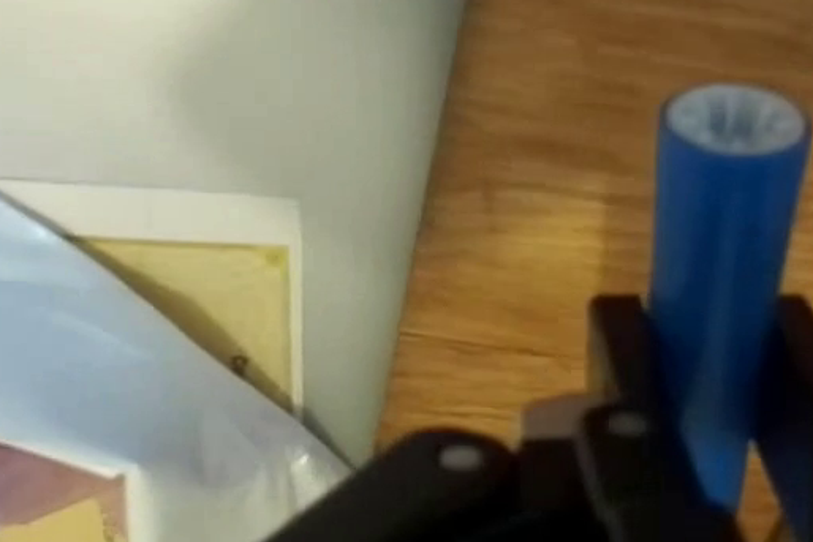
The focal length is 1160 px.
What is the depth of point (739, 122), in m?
0.14
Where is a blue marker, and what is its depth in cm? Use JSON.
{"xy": [731, 127], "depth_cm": 14.0}
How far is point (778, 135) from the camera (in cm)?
13.8
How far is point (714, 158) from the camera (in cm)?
13.6
